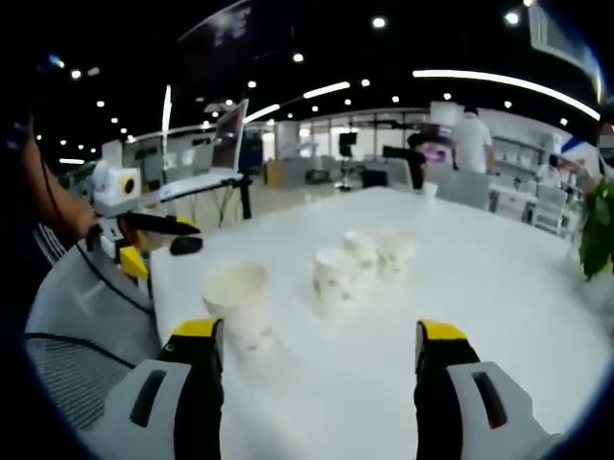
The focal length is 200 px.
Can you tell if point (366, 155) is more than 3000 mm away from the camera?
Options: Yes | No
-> Yes
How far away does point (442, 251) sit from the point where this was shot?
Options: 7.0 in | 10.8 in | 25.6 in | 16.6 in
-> 16.6 in
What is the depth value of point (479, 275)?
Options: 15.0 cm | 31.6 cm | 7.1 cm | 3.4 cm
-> 31.6 cm
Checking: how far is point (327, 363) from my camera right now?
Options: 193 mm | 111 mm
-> 193 mm
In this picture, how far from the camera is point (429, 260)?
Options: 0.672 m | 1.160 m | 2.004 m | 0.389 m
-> 0.389 m
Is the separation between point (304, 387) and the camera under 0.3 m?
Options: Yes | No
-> Yes
